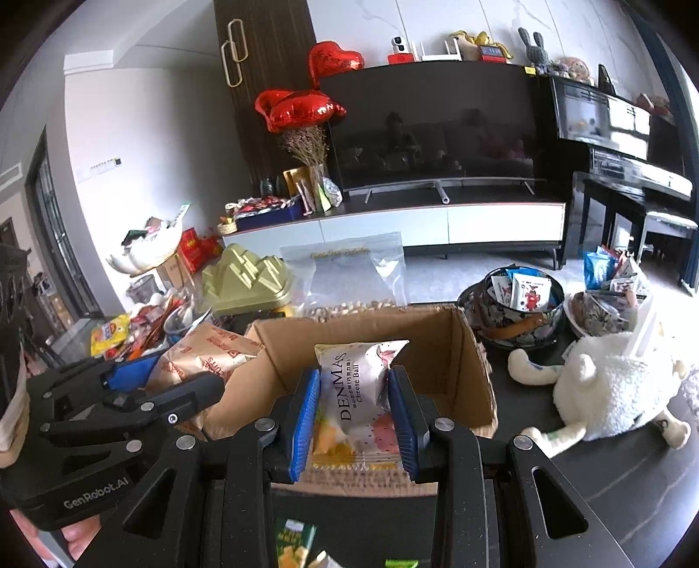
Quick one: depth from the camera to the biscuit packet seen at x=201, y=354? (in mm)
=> 130 mm
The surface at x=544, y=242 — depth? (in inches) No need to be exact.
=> 45 in
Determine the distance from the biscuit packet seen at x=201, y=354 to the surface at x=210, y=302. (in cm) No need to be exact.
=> 38 cm
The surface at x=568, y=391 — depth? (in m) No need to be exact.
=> 0.24 m
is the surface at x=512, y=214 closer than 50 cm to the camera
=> No
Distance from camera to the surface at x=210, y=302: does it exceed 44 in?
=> No
